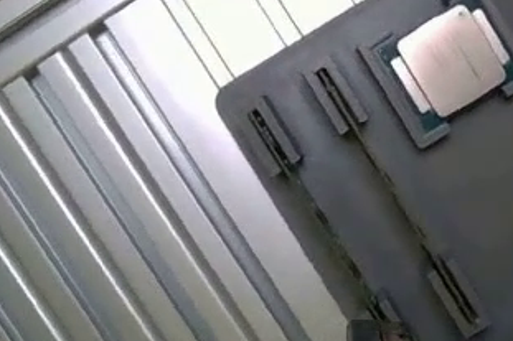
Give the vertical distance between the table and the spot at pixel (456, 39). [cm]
~2.3 cm

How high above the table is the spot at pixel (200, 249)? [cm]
~0.0 cm

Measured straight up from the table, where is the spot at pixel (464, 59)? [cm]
~2.2 cm

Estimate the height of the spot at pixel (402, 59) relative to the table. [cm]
~2.1 cm

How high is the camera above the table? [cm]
~32.5 cm

